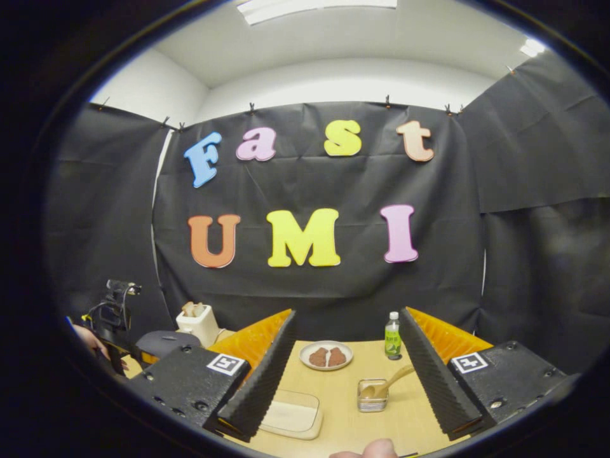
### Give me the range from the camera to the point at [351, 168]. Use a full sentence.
The distance from the camera to the point at [351, 168] is 936 mm.

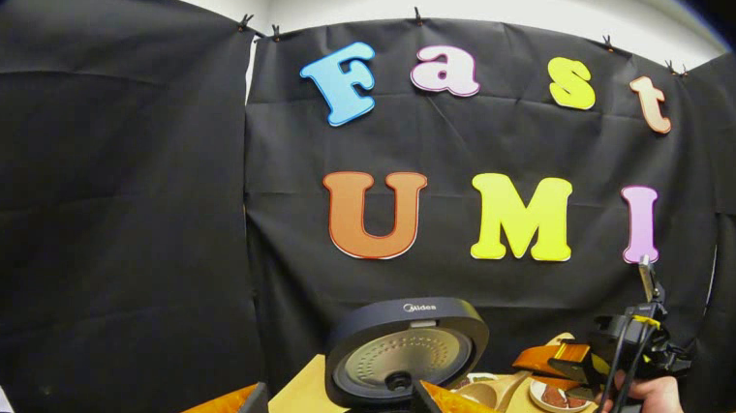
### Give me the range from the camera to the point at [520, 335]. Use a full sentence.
The distance from the camera to the point at [520, 335] is 797 mm.

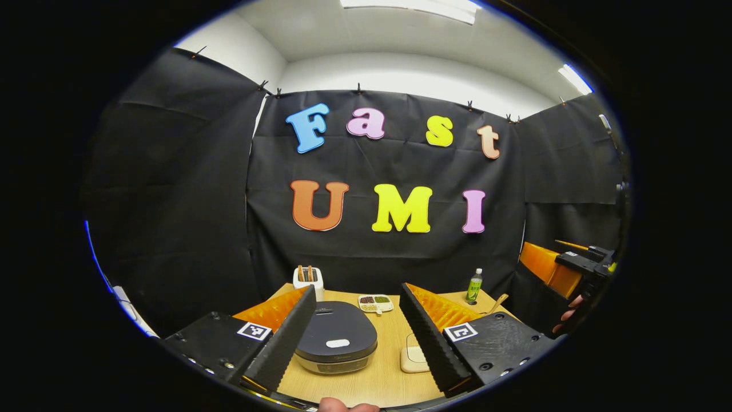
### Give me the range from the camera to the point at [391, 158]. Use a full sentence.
The distance from the camera to the point at [391, 158] is 965 mm.

